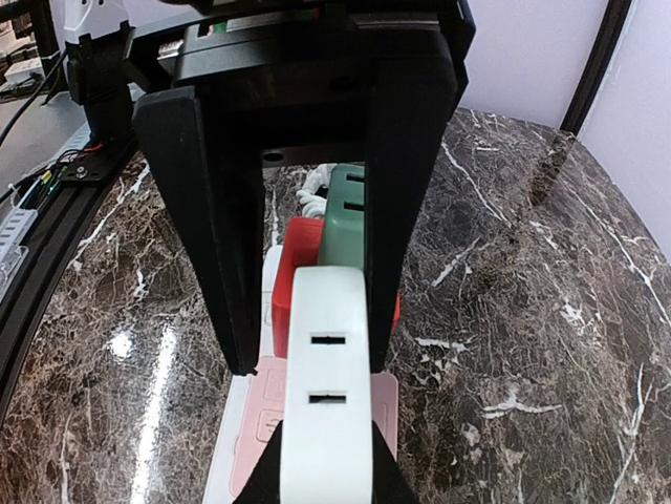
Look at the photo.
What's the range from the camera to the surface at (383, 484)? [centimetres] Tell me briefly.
In this image, the depth of the surface at (383, 484) is roughly 5.9 centimetres.
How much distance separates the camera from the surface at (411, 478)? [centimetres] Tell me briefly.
The range from the camera to the surface at (411, 478) is 18.2 centimetres.
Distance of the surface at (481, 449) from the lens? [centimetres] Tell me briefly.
Measured from the camera, the surface at (481, 449) is 19.5 centimetres away.
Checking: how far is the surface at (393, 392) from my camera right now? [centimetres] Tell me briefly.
The surface at (393, 392) lies at roughly 13.4 centimetres from the camera.
